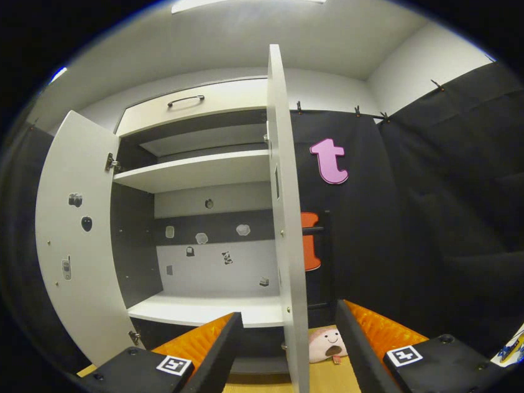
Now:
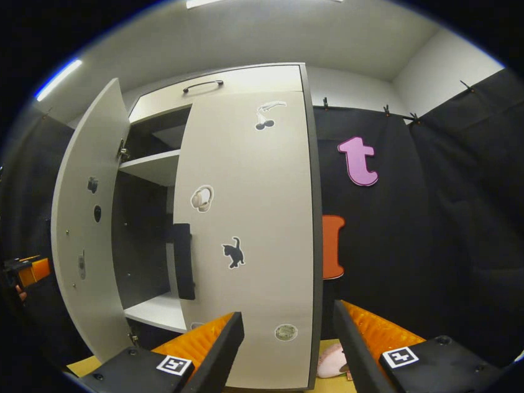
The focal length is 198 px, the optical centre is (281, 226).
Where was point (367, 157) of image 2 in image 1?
[338, 156]
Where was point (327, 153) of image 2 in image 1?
[301, 155]
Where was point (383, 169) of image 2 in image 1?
[353, 167]
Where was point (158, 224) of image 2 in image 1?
[148, 229]
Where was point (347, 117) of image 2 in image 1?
[318, 120]
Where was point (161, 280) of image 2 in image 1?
[155, 280]
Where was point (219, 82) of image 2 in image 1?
[201, 97]
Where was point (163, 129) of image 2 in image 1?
[150, 141]
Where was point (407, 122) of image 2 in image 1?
[377, 121]
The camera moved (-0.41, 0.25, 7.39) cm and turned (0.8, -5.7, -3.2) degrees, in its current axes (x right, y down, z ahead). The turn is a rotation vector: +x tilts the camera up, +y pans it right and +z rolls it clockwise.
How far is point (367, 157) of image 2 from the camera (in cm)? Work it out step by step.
Same point in image 1: (338, 156)
Lens distortion: too large to triangulate
Depth ≈ 83.5 cm
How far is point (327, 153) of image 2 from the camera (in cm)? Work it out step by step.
Same point in image 1: (301, 155)
Lens distortion: too large to triangulate
Depth ≈ 84.6 cm
